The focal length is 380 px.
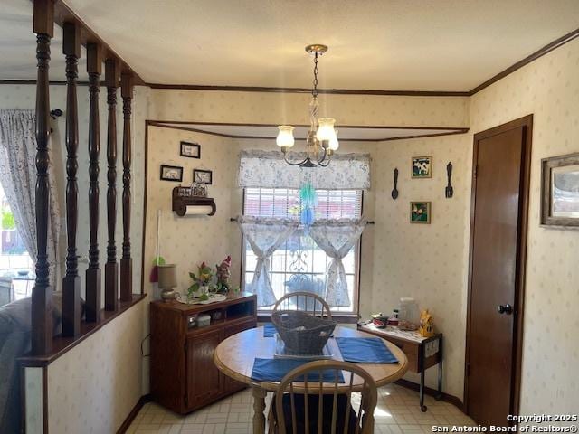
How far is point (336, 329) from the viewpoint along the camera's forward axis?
2.80 metres

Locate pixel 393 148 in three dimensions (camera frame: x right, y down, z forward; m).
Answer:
(1.02, -0.67, 3.74)

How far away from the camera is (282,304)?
4.01 metres

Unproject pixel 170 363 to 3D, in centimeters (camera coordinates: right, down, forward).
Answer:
(-95, 117, 303)

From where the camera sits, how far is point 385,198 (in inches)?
149

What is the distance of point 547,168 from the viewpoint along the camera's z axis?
2.24 meters

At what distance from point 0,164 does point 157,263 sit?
1.46 meters

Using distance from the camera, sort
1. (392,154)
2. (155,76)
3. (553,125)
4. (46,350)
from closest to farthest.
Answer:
(46,350) < (553,125) < (155,76) < (392,154)

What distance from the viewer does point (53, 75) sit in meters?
2.92

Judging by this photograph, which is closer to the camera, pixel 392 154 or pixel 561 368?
pixel 561 368

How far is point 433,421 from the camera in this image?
3002mm

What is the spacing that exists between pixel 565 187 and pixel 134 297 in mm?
3024

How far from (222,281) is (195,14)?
88.7 inches

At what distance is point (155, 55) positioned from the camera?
100 inches

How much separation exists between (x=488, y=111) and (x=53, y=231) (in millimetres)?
3562

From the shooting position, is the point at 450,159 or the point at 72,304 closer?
the point at 72,304

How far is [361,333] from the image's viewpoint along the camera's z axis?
108 inches

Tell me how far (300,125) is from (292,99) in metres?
0.22

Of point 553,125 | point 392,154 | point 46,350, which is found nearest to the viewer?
point 46,350

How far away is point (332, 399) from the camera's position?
2.13 meters

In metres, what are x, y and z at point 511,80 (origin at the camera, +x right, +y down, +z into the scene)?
(1.54, -0.95, 2.64)

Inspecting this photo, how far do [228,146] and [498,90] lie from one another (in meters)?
2.41
